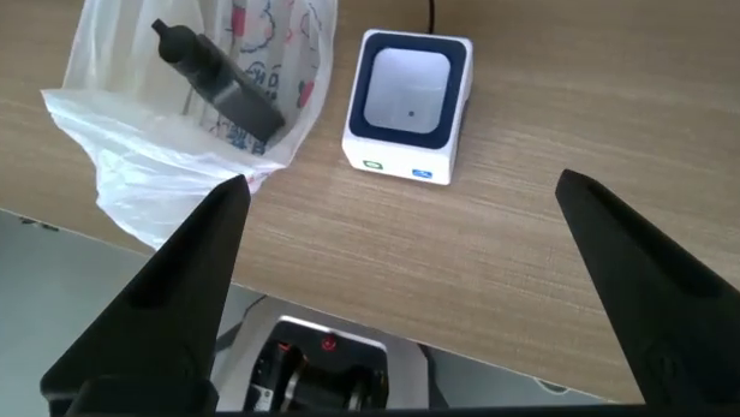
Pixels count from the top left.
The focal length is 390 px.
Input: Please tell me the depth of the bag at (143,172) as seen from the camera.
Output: 32.3cm
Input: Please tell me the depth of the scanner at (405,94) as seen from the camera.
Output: 32.5cm
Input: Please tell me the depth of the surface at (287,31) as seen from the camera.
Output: 42.5cm
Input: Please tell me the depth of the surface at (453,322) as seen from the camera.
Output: 34.4cm
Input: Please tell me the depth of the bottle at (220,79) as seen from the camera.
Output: 31.4cm
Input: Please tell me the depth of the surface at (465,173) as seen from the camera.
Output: 36.5cm
